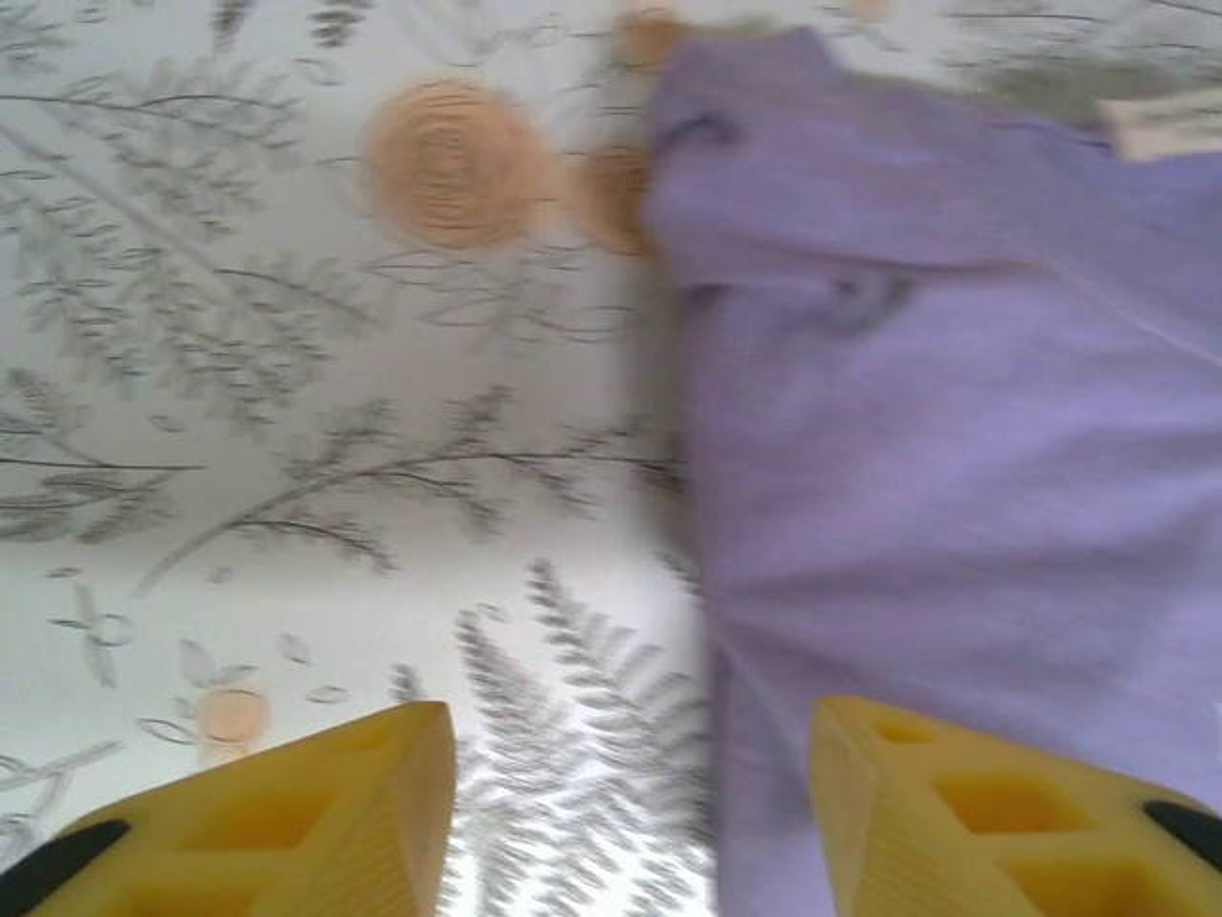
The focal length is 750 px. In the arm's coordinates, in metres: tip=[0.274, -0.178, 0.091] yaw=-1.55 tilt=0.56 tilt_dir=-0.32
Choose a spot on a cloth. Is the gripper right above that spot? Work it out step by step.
Cloth: at (951, 335)
Spot straight below the gripper: (560, 636)
Gap right in the image ≈ 0.069 m
Gap up in the image ≈ 0.061 m
Image right, in the arm's axes = (cos(yaw), sin(yaw)) = (cos(-1.55), sin(-1.55)) = (0.021, -1.000)
Image up, in the arm's axes = (-sin(yaw), cos(yaw)) = (1.000, 0.021)
Move = gap right × image right + gap up × image up = 0.069 × (0.021, -1.000) + 0.061 × (1.000, 0.021) = (0.062, -0.068) m
Goal = tip + move = (0.274, -0.178) + (0.062, -0.068) = (0.336, -0.246) m
Length of the move = √(0.062² + (-0.068)²) = 0.092 m
Lined up (within 0.02 m)? 0.092 ≥ 0.02, so no
